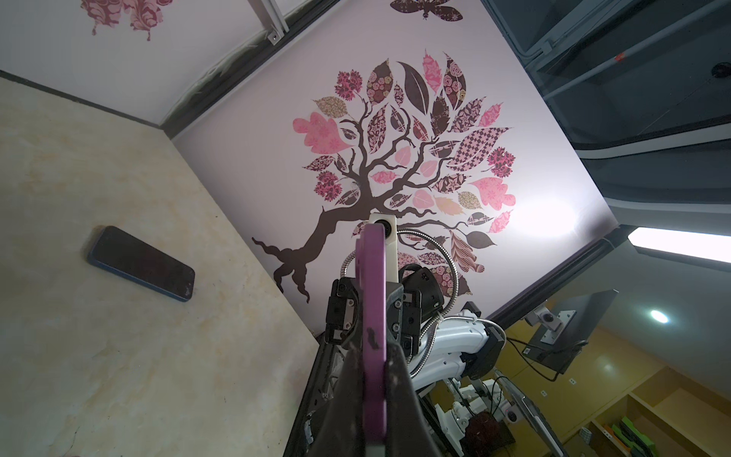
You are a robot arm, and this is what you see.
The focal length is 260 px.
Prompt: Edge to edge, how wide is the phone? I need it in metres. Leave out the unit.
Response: 0.063

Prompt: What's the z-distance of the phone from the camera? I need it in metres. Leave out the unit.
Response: 0.374

